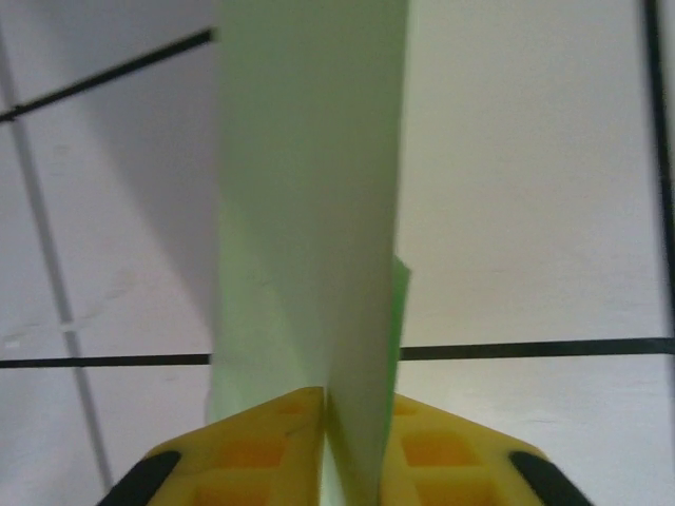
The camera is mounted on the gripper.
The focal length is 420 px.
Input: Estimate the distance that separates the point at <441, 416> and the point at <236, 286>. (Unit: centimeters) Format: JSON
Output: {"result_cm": 8.0}
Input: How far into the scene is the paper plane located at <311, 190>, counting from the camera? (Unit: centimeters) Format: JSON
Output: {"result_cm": 11.8}
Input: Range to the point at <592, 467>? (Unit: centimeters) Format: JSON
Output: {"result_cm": 10.4}
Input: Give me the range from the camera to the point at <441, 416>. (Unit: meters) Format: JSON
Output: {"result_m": 0.075}
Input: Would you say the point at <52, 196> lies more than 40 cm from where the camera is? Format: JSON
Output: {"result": false}
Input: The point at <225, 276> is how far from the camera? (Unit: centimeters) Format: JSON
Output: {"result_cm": 13.5}
